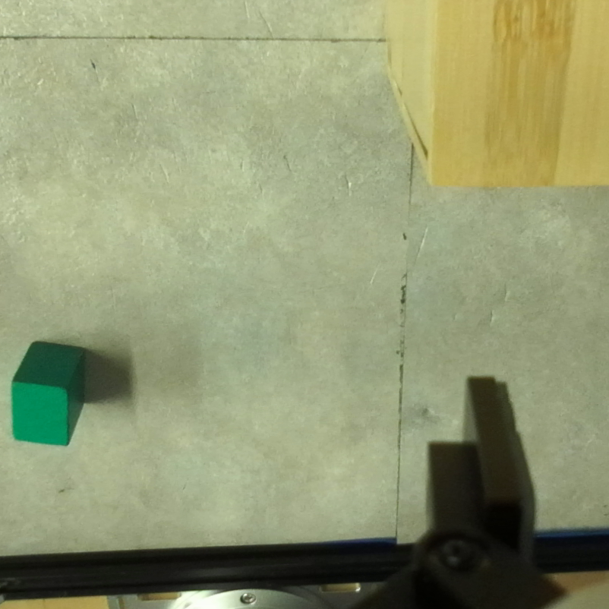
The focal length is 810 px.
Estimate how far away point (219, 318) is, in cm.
43.4
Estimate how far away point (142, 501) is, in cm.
49.7
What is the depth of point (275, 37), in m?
0.362
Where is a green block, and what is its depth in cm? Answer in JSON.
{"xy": [51, 370], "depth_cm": 41.4}
